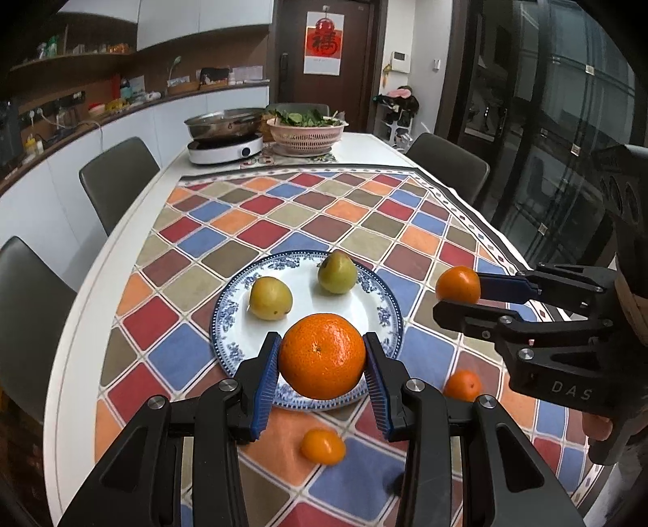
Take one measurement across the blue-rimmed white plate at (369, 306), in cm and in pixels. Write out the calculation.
Physical span ≈ 22.0 cm
Edges: (211, 319), (395, 298)
Apparent span = √((395 − 211)² + (319 − 298)²) = 185 px
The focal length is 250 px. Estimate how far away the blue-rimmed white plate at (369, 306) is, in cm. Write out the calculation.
Depth = focal length × physical span / apparent span = 250 × 22.0 / 185 = 29.7 cm
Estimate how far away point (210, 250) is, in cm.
36.6
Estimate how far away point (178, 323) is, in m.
0.267
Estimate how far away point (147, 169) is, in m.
0.691
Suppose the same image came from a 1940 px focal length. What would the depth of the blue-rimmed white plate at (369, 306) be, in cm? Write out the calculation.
Depth = focal length × physical span / apparent span = 1940 × 22.0 / 185 = 230.7 cm
